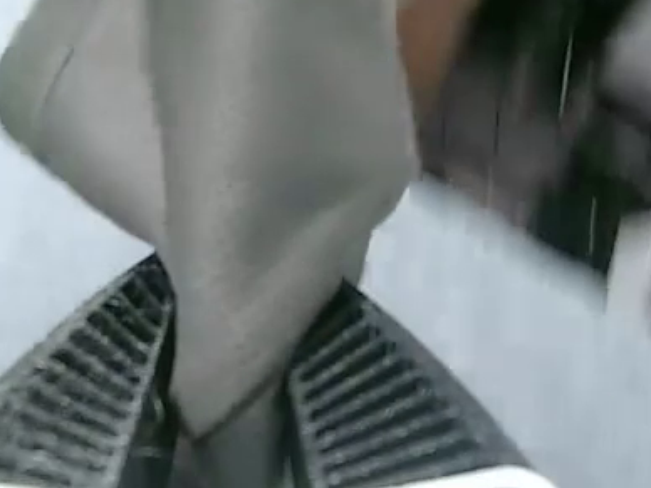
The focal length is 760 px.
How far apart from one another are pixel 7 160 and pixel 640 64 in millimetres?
1429

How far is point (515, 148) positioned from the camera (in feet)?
5.581

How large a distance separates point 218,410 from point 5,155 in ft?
1.475

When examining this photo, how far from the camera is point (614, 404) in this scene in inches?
19.86

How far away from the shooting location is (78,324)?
0.107m

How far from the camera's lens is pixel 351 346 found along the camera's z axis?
10.8 centimetres

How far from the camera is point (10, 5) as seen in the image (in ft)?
1.905

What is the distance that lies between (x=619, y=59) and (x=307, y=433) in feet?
5.586

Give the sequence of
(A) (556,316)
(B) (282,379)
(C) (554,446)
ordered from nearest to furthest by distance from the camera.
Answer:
(B) (282,379) < (C) (554,446) < (A) (556,316)

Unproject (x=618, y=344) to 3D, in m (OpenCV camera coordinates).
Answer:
(0.191, 0.065, 0.532)

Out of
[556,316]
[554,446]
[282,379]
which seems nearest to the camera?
[282,379]

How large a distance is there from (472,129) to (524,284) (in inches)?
47.63

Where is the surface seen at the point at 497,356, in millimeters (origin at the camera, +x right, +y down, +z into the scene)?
(108, 70, 504)

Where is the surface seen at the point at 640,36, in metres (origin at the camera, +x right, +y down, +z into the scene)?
(0.628, -0.419, 1.565)

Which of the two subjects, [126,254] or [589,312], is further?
[589,312]

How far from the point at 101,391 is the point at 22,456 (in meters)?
0.013

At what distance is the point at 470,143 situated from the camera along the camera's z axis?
5.512 ft

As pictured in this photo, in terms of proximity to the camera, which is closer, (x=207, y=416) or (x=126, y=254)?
(x=207, y=416)

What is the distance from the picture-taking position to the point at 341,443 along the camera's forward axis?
9.3cm

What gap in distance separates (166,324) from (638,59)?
1671mm

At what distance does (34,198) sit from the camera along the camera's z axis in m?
0.484

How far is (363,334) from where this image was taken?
11.0 cm

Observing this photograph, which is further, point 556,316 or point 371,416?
point 556,316
